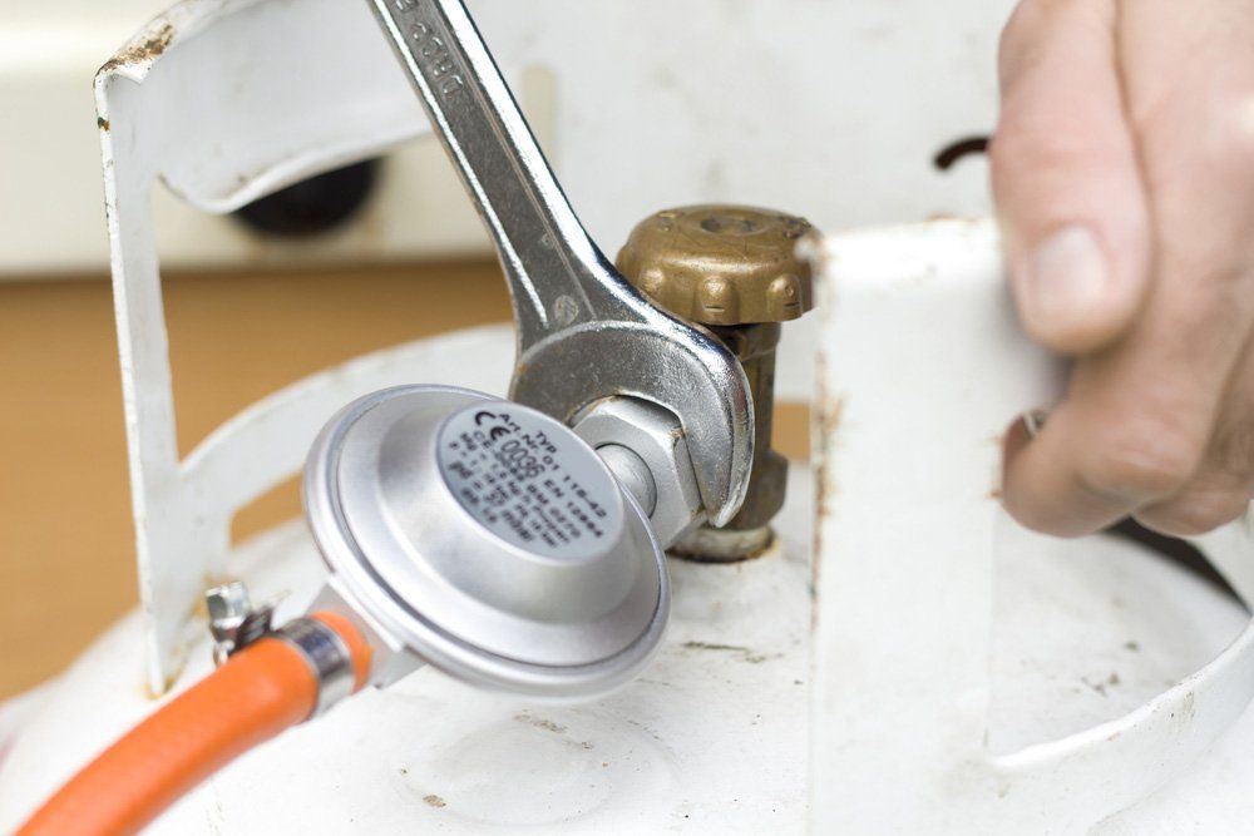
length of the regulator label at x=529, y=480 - 3.9 cm
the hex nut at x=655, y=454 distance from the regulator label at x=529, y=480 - 5.2 cm
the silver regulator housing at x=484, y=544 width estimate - 7.2 cm
